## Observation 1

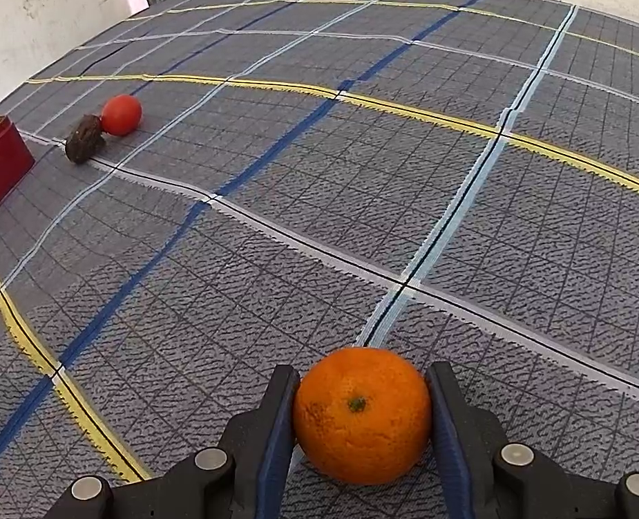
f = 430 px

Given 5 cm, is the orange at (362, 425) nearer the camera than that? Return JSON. {"estimate": false}
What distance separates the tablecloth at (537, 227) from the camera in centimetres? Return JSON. {"estimate_cm": 15.7}
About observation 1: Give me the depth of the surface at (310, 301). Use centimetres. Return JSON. {"estimate_cm": 15.3}
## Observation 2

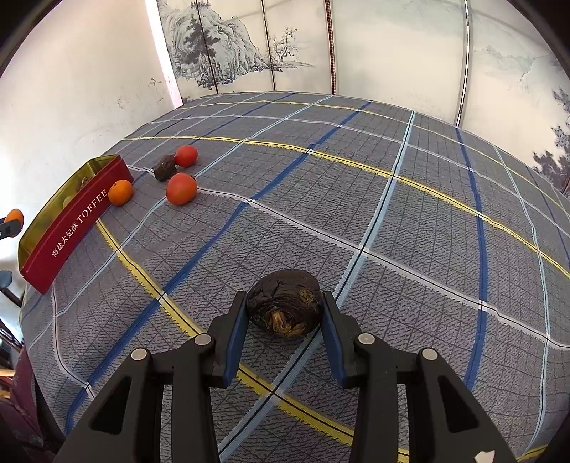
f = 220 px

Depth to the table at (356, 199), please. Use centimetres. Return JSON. {"estimate_cm": 18.3}
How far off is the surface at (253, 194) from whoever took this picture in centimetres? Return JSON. {"estimate_cm": 20.2}
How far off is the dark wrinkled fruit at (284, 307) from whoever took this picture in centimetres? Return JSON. {"estimate_cm": 9.7}
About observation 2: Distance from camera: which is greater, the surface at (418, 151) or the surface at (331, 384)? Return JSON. {"estimate": "surface at (418, 151)"}
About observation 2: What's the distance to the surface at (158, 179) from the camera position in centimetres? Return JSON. {"estimate_cm": 24.4}
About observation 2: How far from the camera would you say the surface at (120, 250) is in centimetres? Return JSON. {"estimate_cm": 17.6}
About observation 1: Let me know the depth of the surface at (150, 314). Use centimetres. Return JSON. {"estimate_cm": 16.3}
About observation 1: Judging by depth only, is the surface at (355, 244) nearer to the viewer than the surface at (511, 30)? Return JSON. {"estimate": true}
